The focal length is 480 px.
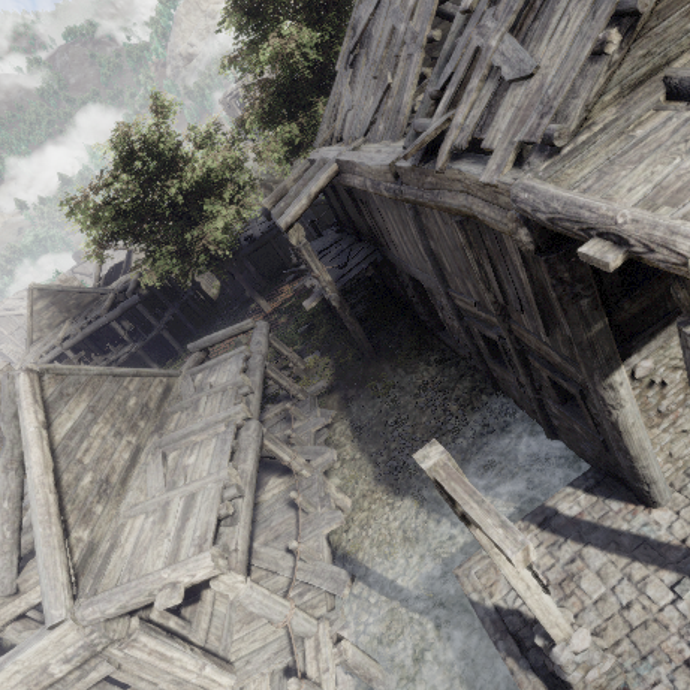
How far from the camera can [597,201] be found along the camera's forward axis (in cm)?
474

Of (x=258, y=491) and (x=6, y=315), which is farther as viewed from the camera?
(x=6, y=315)

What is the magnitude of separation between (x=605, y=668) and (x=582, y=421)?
387 centimetres

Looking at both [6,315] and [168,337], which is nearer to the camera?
[168,337]

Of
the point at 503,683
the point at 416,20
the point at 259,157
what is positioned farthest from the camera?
the point at 259,157

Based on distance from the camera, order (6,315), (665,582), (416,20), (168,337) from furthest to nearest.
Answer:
(6,315) → (168,337) → (416,20) → (665,582)

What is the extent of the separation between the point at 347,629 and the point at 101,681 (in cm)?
486

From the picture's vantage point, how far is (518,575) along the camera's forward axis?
5082mm

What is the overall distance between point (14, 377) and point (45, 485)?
8.73 ft

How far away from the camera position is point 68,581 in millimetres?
8252

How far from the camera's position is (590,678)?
569cm

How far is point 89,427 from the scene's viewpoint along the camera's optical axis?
11.0m

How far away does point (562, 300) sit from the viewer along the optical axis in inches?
239

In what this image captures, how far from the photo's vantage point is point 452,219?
810 cm

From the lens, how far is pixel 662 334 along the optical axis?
6.70 m

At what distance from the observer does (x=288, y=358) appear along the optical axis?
18.5m

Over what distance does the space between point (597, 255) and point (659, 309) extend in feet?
9.71

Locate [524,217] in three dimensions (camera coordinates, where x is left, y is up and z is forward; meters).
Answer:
(-2.22, 1.54, 5.81)

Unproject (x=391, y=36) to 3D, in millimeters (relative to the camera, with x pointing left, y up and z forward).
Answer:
(-1315, 8184, 13402)

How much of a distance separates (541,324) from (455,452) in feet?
20.6

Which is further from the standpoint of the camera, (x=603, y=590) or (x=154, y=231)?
(x=154, y=231)

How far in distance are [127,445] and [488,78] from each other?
10.6 m

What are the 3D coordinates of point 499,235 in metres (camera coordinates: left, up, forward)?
(-2.32, 1.60, 7.08)
